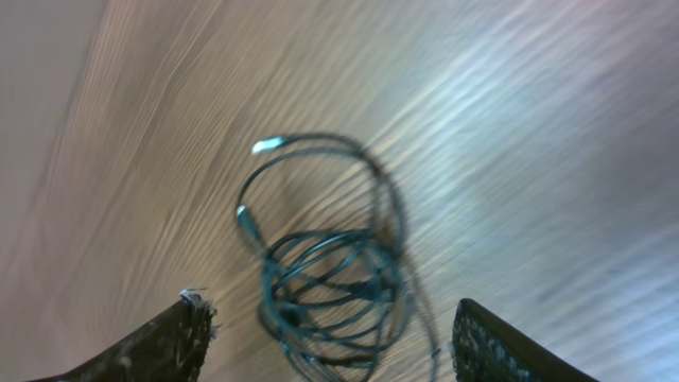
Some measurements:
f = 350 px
1. Distance of the spot at pixel (225, 319) from camera < 60 centimeters? Yes or no?
Yes
2. Is it more than 30 centimeters from the camera to the spot at pixel (526, 141)? Yes or no?
No
3. does the camera sit more than 30 centimeters from the spot at pixel (100, 161)
Yes or no?
Yes
4. Find the depth of the spot at pixel (659, 265).
Approx. 20.7 centimeters
5. Camera-to-spot at pixel (214, 23) range?
Approx. 35.1 centimeters
6. Could you estimate how far the spot at pixel (411, 256) is from the camera?
Approx. 28.5 centimeters
